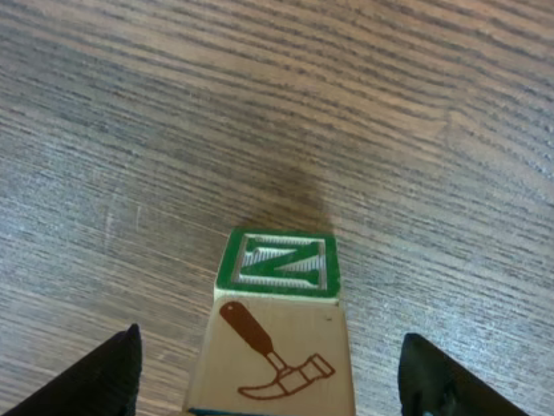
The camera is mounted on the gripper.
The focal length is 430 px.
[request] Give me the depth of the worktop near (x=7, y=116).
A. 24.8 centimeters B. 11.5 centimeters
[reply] B
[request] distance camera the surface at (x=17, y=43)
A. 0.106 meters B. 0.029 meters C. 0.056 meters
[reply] A
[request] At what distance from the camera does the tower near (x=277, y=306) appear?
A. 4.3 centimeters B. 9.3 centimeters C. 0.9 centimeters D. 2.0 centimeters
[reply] B
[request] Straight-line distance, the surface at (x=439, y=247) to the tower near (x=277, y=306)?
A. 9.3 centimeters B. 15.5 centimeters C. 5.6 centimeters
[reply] C
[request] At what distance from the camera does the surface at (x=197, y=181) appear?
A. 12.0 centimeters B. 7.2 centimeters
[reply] A
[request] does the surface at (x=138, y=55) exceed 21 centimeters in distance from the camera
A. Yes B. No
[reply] B
